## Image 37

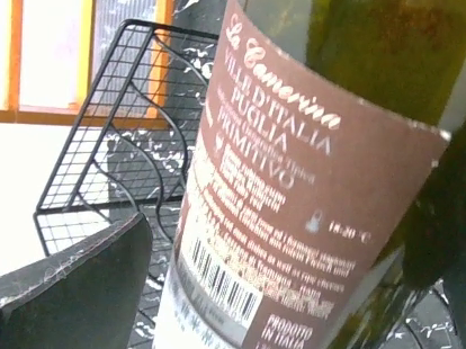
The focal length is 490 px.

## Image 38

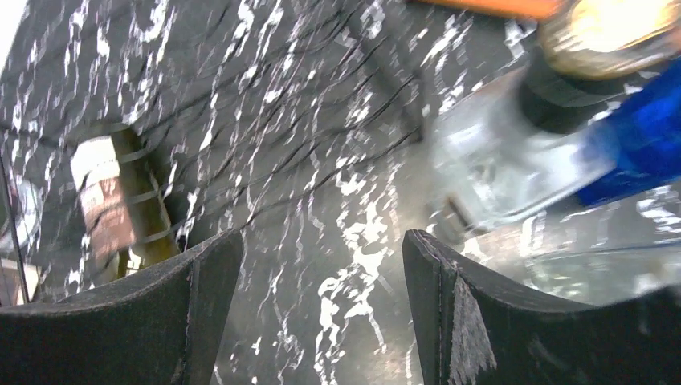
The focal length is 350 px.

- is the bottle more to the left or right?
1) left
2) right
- 1
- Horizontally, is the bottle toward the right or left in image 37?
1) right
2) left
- 1
